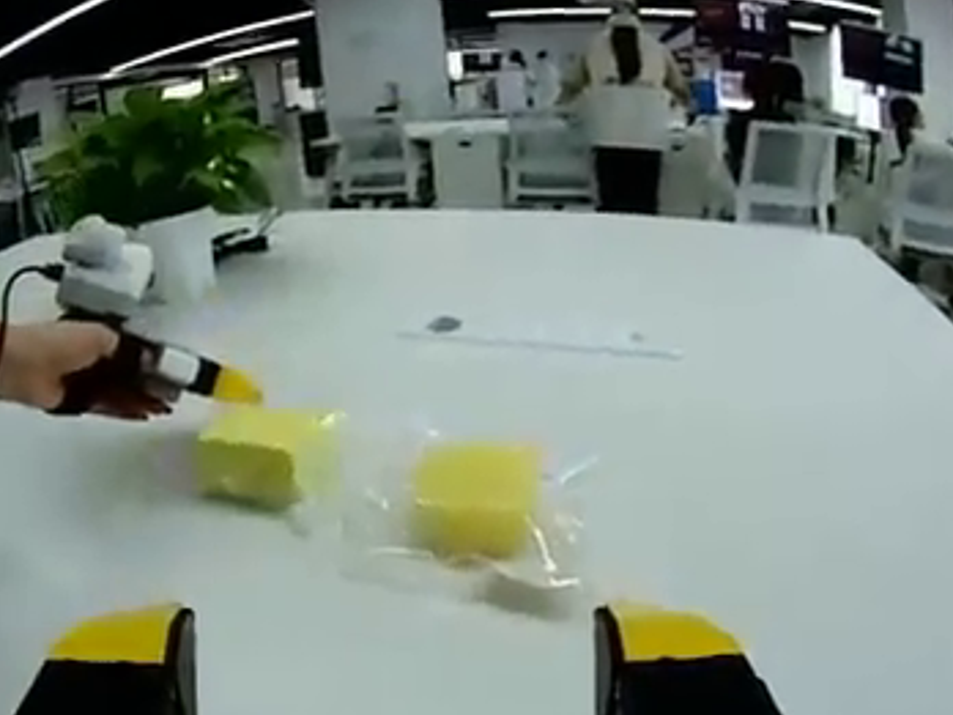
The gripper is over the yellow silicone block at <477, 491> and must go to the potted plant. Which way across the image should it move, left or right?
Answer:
left
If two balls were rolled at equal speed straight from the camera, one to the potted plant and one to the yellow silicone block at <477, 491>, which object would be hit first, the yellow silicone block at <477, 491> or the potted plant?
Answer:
the yellow silicone block
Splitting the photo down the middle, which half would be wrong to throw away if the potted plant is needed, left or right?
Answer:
left
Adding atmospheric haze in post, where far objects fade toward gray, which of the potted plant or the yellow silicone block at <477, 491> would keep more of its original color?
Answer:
the yellow silicone block
